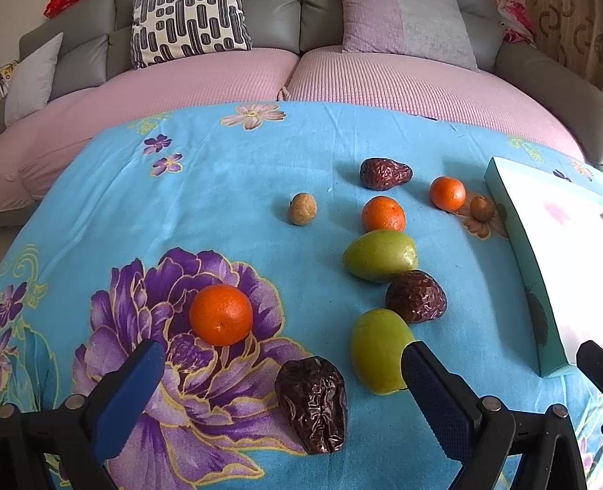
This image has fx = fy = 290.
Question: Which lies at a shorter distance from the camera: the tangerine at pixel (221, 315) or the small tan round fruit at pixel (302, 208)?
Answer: tangerine

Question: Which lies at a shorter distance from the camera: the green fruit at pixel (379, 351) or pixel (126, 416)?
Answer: pixel (126, 416)

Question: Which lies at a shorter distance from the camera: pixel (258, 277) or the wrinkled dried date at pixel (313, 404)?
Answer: wrinkled dried date at pixel (313, 404)

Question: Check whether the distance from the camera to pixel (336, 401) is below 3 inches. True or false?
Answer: false

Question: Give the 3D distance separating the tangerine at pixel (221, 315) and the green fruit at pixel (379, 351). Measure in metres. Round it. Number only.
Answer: 0.09

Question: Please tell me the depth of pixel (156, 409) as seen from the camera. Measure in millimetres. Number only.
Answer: 137

